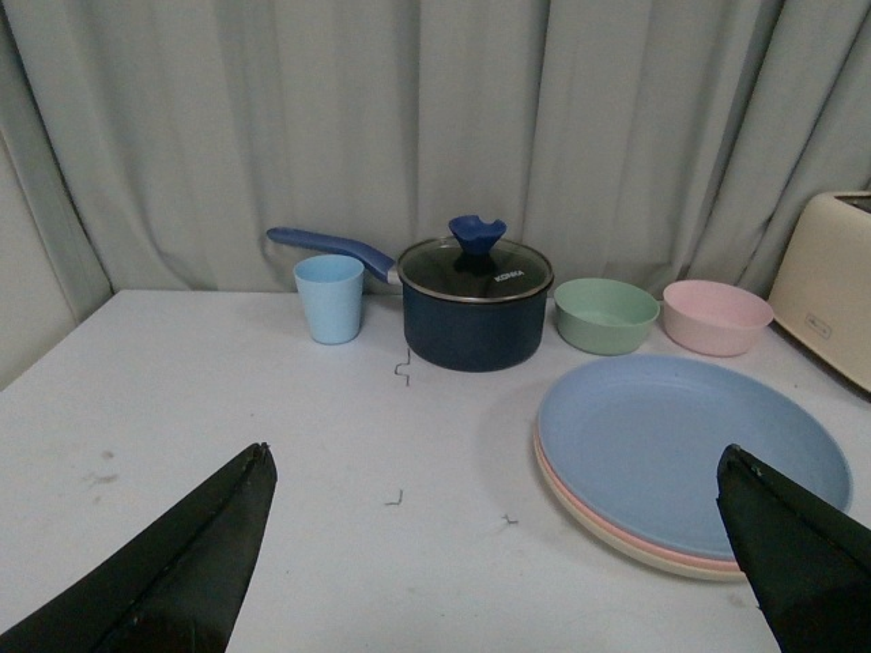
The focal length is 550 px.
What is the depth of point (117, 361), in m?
0.586
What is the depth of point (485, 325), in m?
0.541
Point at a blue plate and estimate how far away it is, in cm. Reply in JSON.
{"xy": [636, 429], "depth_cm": 48.4}
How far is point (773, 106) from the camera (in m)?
0.568
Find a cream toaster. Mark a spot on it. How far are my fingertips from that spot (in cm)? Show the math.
Where the fingertips would meet: at (482, 448), depth ≈ 10.2 cm
Cream toaster: at (821, 291), depth ≈ 59.4 cm
Forward = object depth - fingertip depth = 59.4 - 10.2 = 49.2 cm
Right of the fingertips ≈ 41.8 cm
Down from the fingertips ≈ -6.8 cm
Straight-line distance = √(forward² + right² + down²) = √(49.2² + 41.8² + (-6.8)²) = 64.9 cm
